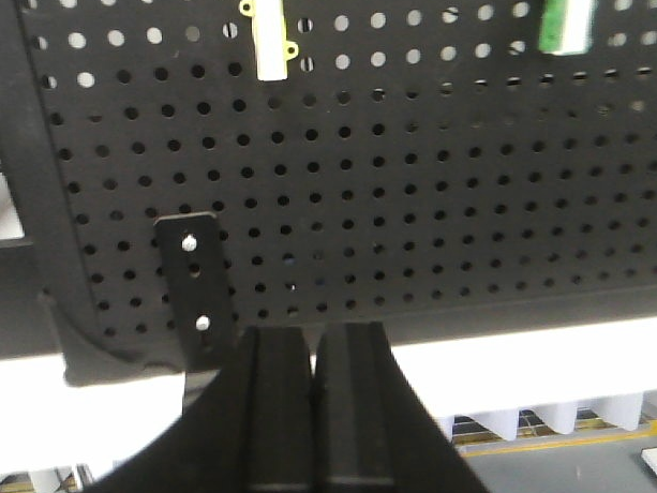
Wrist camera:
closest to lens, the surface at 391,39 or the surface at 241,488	surface at 241,488
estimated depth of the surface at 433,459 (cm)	7.3
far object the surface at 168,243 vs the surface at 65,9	surface at 168,243
